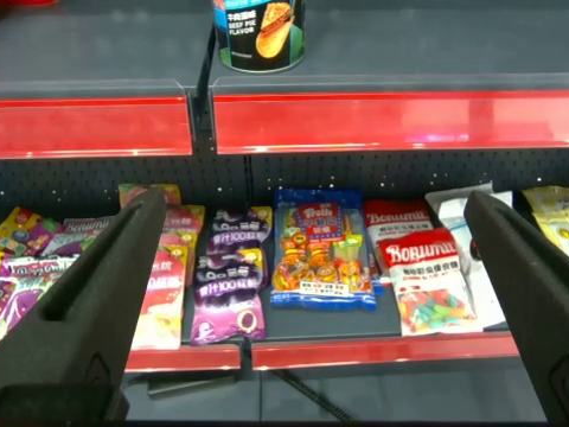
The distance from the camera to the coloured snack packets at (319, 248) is 62.2cm.
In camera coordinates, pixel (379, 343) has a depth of 56.0cm.
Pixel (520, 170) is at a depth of 72.4cm.
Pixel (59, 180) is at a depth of 70.4cm.
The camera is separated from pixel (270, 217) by 67.5cm.
